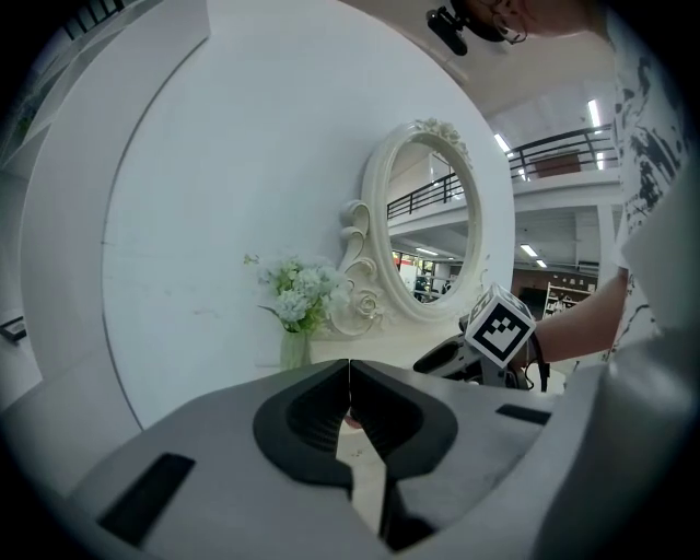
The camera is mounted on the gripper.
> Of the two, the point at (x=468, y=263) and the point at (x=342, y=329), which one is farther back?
point at (x=468, y=263)
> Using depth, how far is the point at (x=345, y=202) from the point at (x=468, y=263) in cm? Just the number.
52.6
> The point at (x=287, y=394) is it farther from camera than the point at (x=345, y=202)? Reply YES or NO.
NO
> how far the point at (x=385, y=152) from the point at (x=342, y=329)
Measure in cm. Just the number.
46.0
